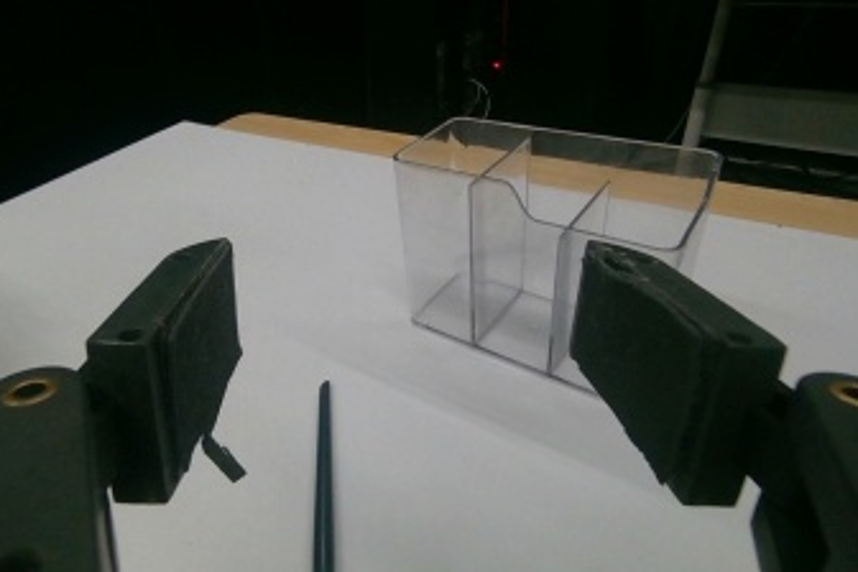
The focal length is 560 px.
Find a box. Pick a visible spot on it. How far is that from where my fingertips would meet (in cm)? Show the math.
Where the fingertips would meet: at (405, 297), depth ≈ 11.2 cm
Box: at (534, 248), depth ≈ 23.4 cm
Forward = object depth - fingertip depth = 23.4 - 11.2 = 12.2 cm
Right of the fingertips ≈ 6.4 cm
Down from the fingertips ≈ -1.3 cm
Distance = sqrt(forward^2 + right^2 + down^2) = sqrt(12.2^2 + 6.4^2 + (-1.3)^2) = 13.8 cm
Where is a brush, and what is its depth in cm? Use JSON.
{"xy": [323, 483], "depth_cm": 23.5}
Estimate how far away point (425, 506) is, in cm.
22.4
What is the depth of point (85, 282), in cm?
39.7
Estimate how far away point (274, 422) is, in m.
0.269
